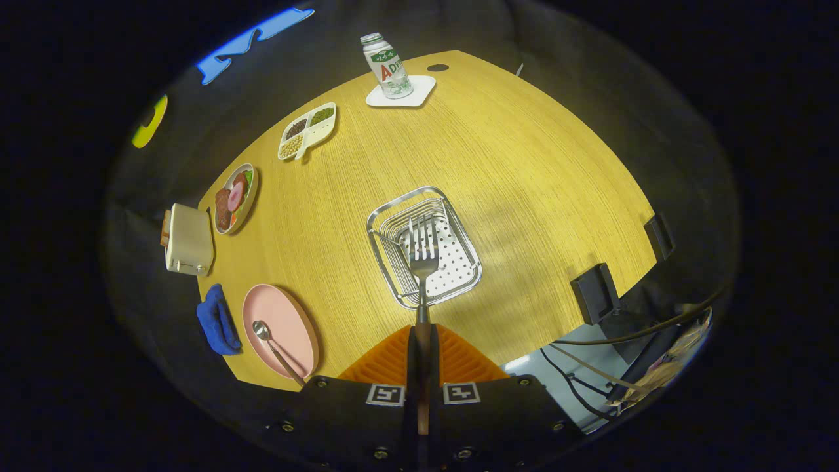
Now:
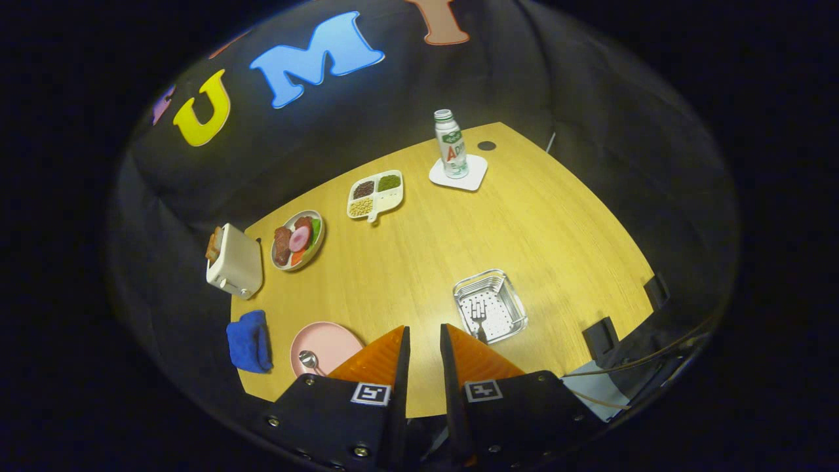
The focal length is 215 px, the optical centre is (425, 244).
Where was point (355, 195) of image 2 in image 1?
[287, 137]
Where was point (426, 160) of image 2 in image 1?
[365, 88]
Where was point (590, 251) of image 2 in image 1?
[574, 172]
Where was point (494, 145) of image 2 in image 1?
[447, 67]
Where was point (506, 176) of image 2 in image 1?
[459, 91]
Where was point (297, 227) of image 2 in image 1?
[235, 184]
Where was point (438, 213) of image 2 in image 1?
[373, 136]
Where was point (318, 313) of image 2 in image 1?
[259, 275]
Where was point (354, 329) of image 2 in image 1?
[290, 287]
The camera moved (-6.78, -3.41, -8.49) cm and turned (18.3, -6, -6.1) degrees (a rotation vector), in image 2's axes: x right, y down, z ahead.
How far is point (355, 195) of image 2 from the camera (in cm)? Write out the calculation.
Match in image 1: (287, 137)
Lens distortion: too large to triangulate
Depth ≈ 59.4 cm
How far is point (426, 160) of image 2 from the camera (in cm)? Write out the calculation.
Match in image 1: (365, 88)
Lens distortion: too large to triangulate
Depth ≈ 64.3 cm
